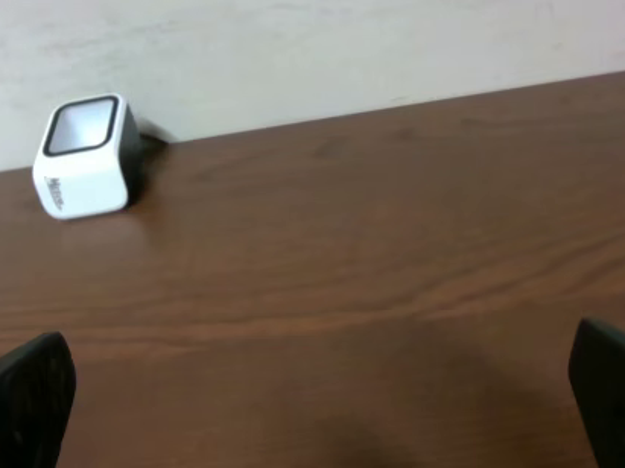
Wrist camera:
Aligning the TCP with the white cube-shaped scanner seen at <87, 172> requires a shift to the left.
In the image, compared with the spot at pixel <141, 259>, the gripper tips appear lower.
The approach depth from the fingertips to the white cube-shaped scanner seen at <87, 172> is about 14 in.
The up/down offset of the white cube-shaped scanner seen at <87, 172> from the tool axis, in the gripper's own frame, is 4 in down.
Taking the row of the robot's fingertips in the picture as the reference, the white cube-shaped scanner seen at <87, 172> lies above it.
